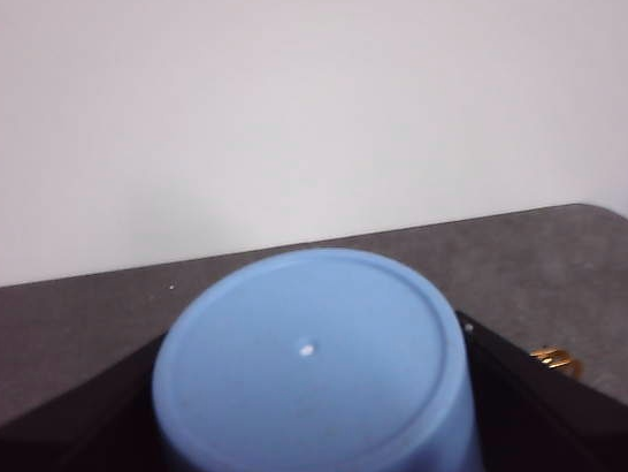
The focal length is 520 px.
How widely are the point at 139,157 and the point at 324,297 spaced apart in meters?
0.566

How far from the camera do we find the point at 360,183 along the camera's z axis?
737 mm

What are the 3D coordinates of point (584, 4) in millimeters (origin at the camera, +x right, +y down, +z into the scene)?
(371, -318, 704)

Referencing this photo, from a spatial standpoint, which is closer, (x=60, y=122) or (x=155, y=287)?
(x=60, y=122)

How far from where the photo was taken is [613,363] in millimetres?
589

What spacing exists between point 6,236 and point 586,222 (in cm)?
85.6

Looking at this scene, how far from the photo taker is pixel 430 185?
0.777 meters

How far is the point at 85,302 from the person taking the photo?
64.7 cm

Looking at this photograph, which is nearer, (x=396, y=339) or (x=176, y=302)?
(x=396, y=339)

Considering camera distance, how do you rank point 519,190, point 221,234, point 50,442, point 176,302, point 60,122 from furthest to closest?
1. point 519,190
2. point 221,234
3. point 176,302
4. point 60,122
5. point 50,442

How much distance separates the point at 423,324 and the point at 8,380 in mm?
553

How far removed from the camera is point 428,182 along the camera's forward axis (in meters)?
0.773

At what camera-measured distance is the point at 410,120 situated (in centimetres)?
70.8

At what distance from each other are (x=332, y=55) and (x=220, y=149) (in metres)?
0.179

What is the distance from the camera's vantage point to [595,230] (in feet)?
2.794

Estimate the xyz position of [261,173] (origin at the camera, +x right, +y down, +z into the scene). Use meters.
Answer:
(-0.068, -0.082, 0.682)

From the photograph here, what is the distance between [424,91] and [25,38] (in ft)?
1.531

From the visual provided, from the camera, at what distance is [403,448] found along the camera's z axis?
8.2 cm

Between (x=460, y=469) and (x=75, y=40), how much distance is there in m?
0.577

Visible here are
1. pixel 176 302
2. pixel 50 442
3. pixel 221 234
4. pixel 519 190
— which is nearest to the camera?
pixel 50 442

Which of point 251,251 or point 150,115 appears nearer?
point 150,115

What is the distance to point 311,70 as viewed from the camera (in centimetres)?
63.2

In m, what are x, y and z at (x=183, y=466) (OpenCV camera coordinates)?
(-0.021, 0.037, 0.086)
